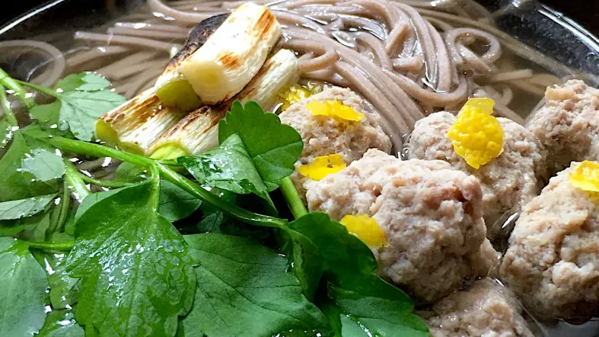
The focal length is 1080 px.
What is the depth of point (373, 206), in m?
0.208
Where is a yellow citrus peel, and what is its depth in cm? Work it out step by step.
Pixel: (477, 133)
Edge pixels: (476, 98), (477, 168)
Apparent span = sqrt((477 - 476)**2 + (168 - 98)**2) = 70 px
Physical span ~ 1.5 cm
Depth = focal length * physical span / apparent span = 1080 * 1.5 / 70 = 23.1 cm
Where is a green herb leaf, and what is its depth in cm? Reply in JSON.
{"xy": [131, 276], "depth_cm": 20.2}
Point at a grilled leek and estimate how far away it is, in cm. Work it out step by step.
Pixel: (209, 117)
Edge pixels: (153, 156), (296, 62)
Apparent span = sqrt((296 - 153)**2 + (156 - 62)**2) = 171 px
Physical span ~ 4.0 cm
Depth = focal length * physical span / apparent span = 1080 * 4.0 / 171 = 25.3 cm
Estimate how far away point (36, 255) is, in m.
0.216
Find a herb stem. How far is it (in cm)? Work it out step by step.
Pixel: (165, 175)
Edge pixels: (55, 136), (284, 226)
Apparent span = sqrt((284 - 55)**2 + (226 - 136)**2) = 246 px
Physical span ~ 4.9 cm
Depth = focal length * physical span / apparent span = 1080 * 4.9 / 246 = 21.5 cm
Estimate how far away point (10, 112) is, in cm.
25.6
